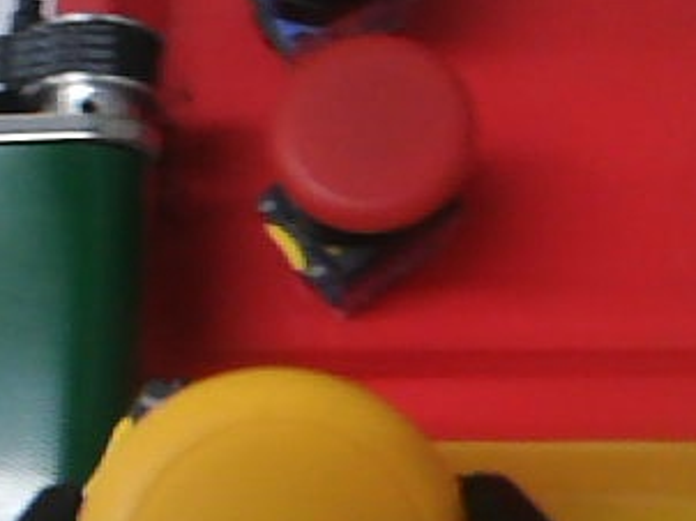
Query: Is the spot at x=399, y=183 nearer the camera than the spot at x=362, y=397, or is it the reverse?
Result: That's the spot at x=362, y=397.
Query: How much more remote from the camera is the spot at x=651, y=480 than the spot at x=381, y=429? No need to be exact.
Result: Around 16 cm deeper.
Query: Can you tell if the spot at x=639, y=197 is closer to the camera than the spot at x=406, y=236?
Result: no
Query: What's the camera's distance to the spot at x=328, y=3? No need to be exact.
Result: It's roughly 26 cm from the lens.
Query: Next, the distance between the spot at x=381, y=429 and the spot at x=399, y=183. No need to be exact.
Result: Somewhere around 11 cm.
Query: Report the point-to-point distance between the spot at x=639, y=197 and the spot at x=651, y=480. No need to be exact.
Result: Estimated: 7 cm.
Query: I'd like to know the distance between the spot at x=362, y=397 and the spot at x=406, y=236. No need to be exact.
Result: Around 14 cm.
